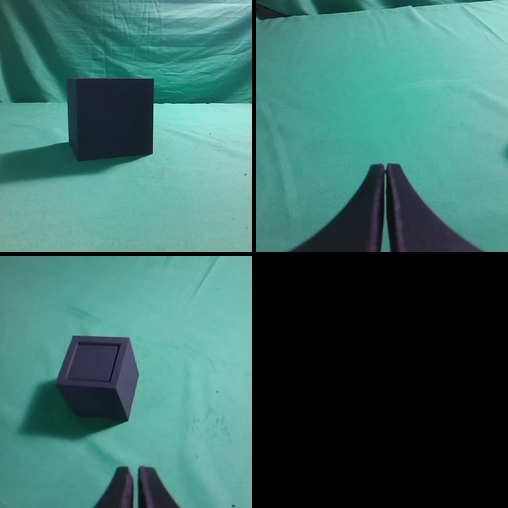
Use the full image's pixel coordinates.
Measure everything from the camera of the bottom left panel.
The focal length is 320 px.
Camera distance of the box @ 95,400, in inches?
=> Approximately 16.7 inches.
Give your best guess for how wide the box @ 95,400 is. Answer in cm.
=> Approximately 11.3 centimeters.
